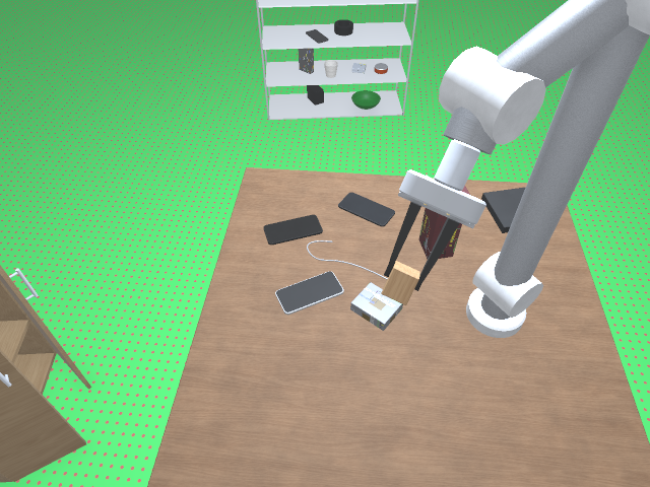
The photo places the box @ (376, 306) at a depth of 108.4cm.
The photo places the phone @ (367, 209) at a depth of 131.8cm.
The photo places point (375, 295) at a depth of 110.4cm.
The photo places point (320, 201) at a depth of 135.2cm.
